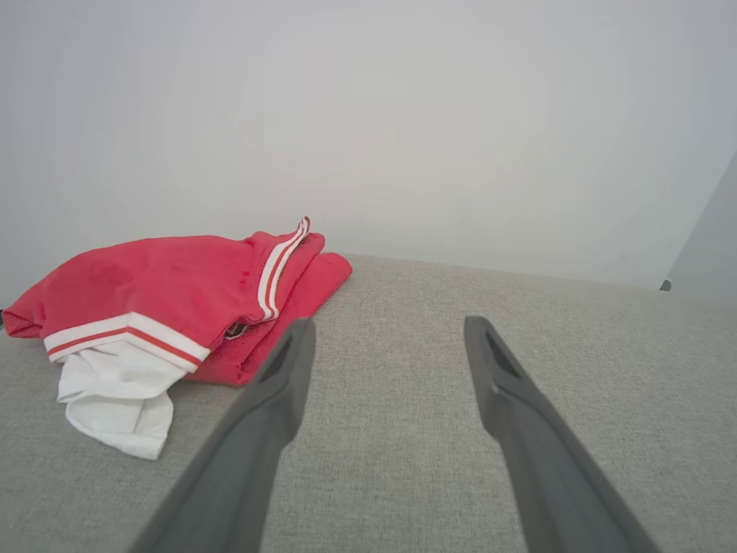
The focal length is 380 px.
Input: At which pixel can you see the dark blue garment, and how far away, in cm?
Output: I don't see any dark blue garment in this image.
